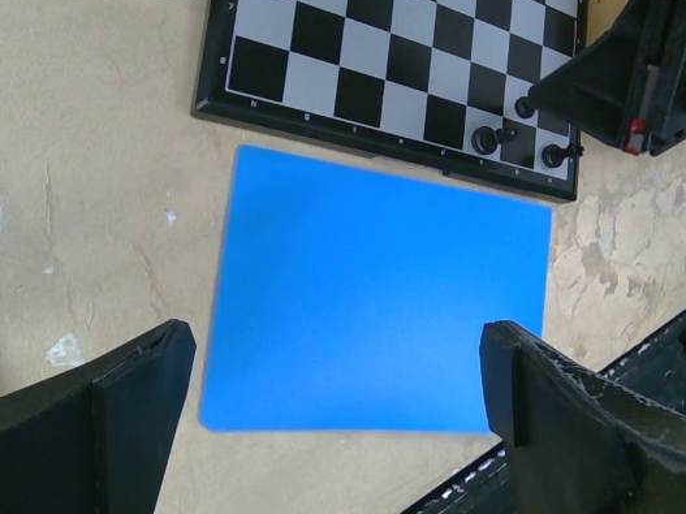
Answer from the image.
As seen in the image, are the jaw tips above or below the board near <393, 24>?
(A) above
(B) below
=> B
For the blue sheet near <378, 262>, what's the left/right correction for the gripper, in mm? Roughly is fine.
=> Right 11 mm.
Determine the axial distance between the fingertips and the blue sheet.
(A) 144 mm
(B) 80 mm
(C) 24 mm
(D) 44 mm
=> A
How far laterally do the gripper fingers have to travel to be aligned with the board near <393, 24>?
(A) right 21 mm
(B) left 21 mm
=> A
